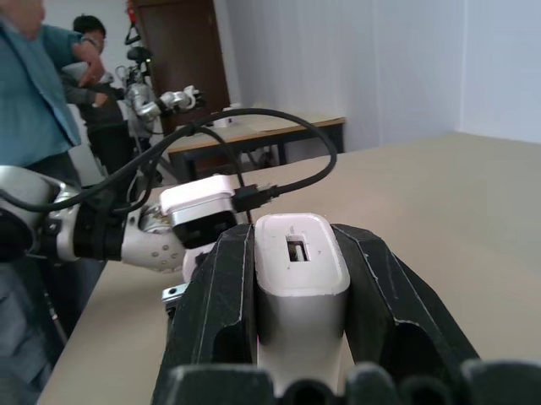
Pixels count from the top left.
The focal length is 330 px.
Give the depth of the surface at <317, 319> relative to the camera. It's roughly 3.0 in from the lens.
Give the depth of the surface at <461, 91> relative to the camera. It's roughly 31.4 in from the lens.
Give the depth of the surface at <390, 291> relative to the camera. It's roughly 2.5 in from the lens.
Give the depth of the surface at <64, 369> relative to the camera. It's roughly 10.5 in from the lens.
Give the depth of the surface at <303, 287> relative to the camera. It's roughly 2.9 in from the lens.
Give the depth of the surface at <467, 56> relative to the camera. It's roughly 30.3 in from the lens.
